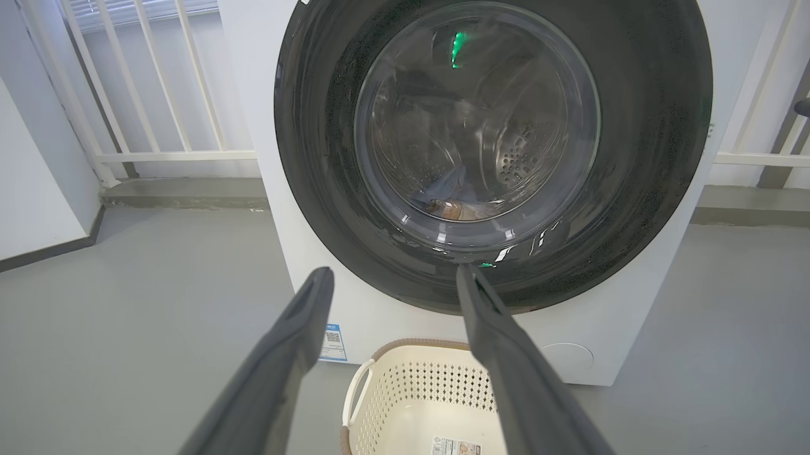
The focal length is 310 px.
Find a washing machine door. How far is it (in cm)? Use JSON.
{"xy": [633, 157], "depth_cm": 31.6}
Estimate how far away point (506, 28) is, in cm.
31.3
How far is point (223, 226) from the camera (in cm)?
110.3
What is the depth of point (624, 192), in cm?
33.1
